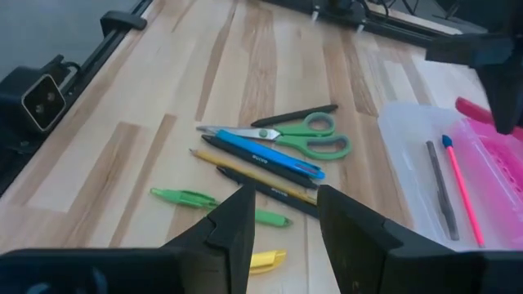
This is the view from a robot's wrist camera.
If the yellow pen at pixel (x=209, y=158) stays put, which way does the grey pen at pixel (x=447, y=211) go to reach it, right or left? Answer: Left.
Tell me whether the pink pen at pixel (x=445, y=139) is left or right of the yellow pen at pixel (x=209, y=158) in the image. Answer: Right.
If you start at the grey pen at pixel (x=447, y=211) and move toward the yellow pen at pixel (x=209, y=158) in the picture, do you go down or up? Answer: Up.
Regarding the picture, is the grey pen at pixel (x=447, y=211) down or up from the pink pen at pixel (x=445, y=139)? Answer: Down.
